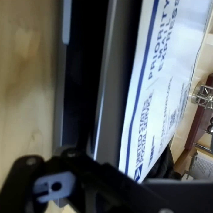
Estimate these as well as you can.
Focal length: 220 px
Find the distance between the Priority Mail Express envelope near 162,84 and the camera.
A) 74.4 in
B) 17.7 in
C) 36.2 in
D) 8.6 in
D
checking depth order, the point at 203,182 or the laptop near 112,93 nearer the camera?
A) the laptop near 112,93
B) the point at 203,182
B
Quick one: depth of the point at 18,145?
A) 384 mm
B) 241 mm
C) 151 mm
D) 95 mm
C
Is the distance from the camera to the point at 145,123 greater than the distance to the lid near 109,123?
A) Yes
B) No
A
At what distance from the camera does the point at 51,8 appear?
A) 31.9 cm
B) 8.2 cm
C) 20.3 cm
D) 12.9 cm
D
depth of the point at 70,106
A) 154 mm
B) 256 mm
A
